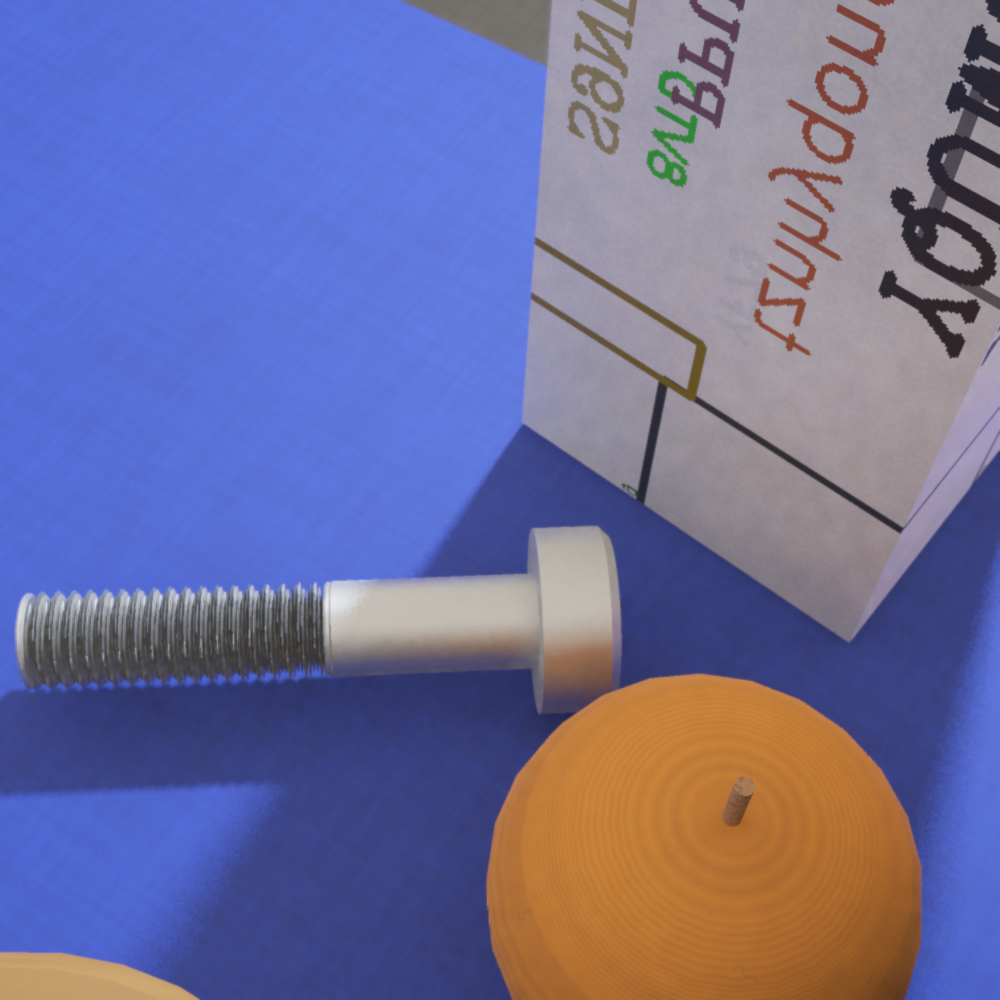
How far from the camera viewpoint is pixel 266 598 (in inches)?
9.86

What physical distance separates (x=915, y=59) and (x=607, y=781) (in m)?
0.096

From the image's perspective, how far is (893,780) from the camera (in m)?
0.260

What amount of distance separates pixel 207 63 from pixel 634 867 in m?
0.224

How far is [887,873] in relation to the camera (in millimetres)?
201

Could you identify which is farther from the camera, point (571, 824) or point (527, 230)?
point (527, 230)

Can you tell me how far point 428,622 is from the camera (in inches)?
9.78

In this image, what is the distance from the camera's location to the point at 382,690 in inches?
10.48

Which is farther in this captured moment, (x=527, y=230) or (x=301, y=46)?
(x=301, y=46)

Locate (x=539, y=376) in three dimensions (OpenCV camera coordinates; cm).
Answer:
(0.7, -2.2, 28.1)

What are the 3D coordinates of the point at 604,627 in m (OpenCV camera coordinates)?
(0.016, 0.020, 0.243)

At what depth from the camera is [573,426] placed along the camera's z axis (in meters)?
0.285

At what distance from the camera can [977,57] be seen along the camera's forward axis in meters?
0.174

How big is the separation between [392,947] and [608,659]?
2.20 inches

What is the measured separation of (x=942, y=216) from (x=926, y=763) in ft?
0.348

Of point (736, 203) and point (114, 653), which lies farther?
point (114, 653)

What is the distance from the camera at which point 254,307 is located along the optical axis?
310 mm
